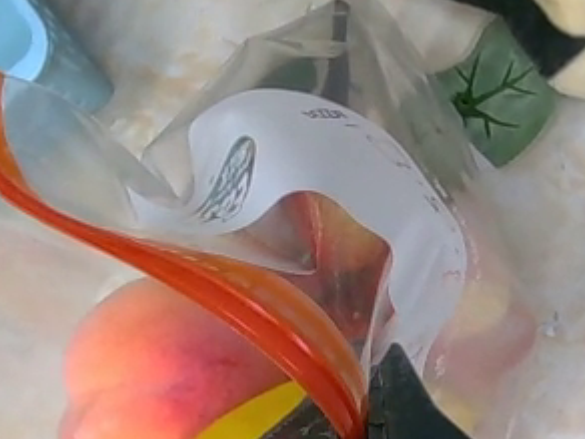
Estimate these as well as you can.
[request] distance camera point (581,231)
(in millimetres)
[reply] 348 millimetres
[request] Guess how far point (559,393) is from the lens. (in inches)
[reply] 13.5 inches
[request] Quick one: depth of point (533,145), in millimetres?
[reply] 357 millimetres
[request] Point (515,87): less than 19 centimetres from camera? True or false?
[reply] false
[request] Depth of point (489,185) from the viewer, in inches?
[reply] 14.2 inches
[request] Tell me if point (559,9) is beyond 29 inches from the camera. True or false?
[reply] false
